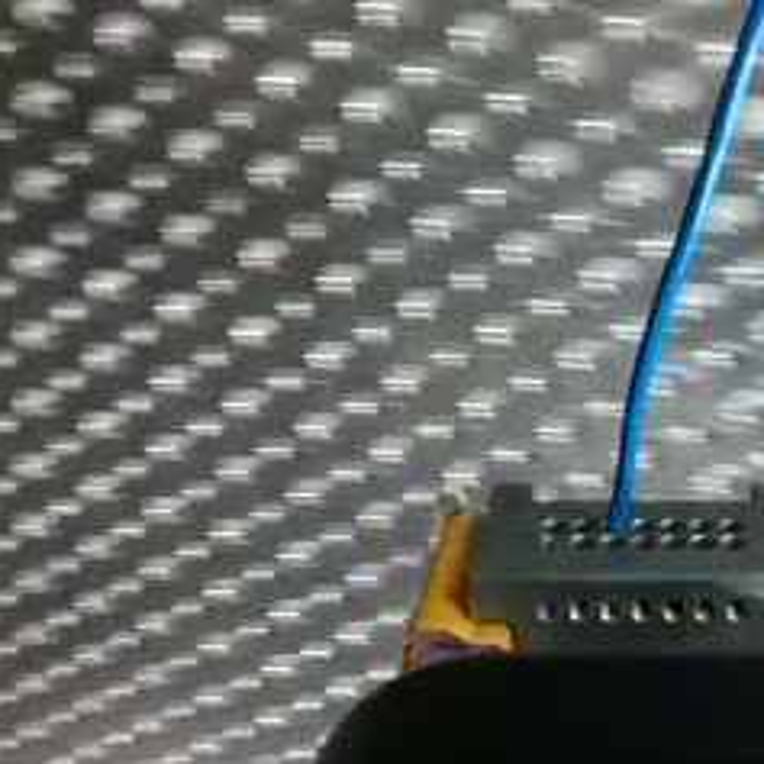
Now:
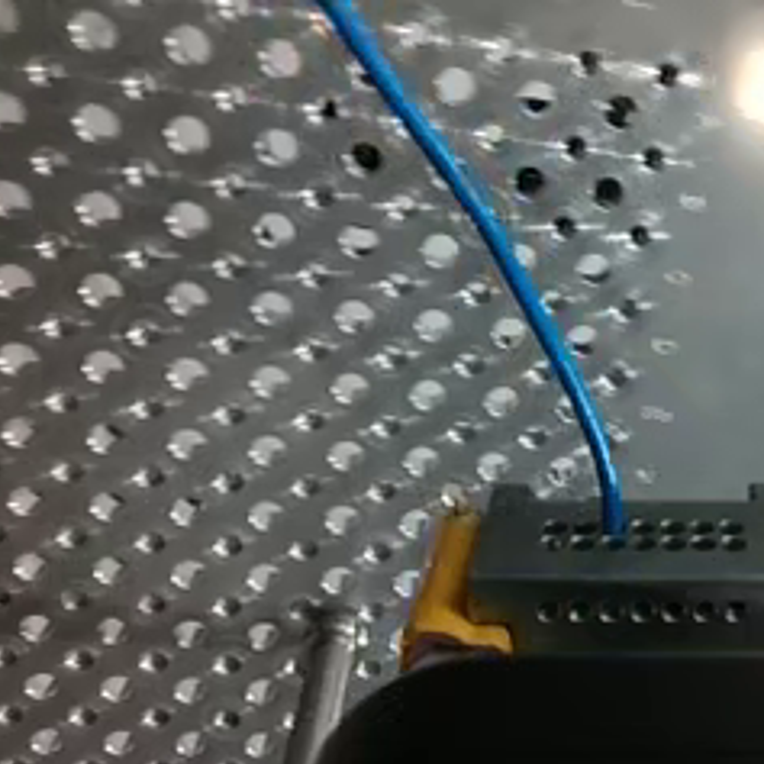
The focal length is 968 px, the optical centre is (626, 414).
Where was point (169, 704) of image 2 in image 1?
out of view
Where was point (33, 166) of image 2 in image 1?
out of view
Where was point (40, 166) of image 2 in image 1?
out of view
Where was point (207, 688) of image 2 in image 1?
out of view
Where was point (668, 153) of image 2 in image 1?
out of view
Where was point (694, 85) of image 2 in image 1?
out of view
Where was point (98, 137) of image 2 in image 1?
out of view
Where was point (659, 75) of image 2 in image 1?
out of view
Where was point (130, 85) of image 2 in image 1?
out of view
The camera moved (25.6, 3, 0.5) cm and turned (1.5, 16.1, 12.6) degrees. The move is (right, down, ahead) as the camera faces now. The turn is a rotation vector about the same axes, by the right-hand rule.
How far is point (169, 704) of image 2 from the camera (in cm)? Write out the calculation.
In image 1: out of view, so can't triangulate
Estimated depth ≈ 28.8 cm
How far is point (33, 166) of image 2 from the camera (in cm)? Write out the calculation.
In image 1: out of view, so can't triangulate
Estimated depth ≈ 22.6 cm
